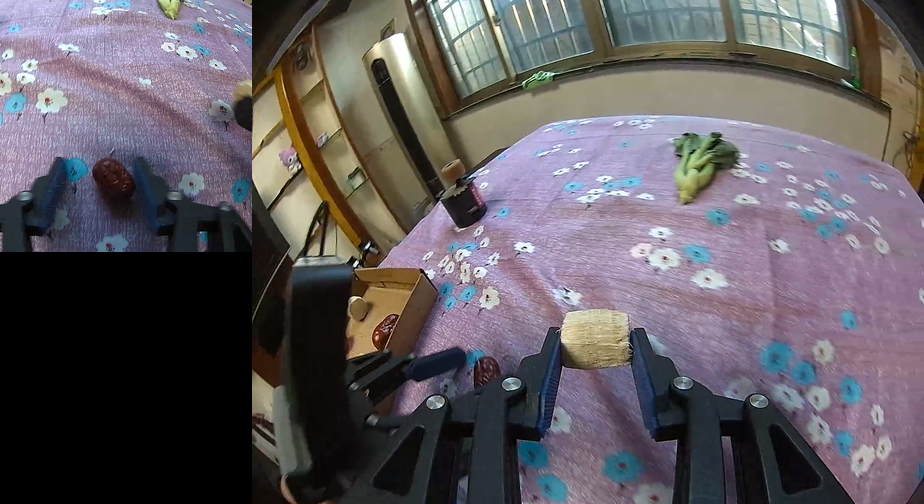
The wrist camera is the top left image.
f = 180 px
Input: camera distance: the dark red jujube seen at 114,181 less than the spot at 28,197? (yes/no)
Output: No.
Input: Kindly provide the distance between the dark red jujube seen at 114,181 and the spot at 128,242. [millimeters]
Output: roughly 46 mm
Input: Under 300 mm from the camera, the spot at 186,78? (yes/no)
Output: Yes.
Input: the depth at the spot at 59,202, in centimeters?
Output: 11.0 cm, roughly.
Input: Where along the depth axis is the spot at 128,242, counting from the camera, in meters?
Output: I'd estimate 0.104 m.
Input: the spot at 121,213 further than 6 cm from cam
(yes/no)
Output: Yes.
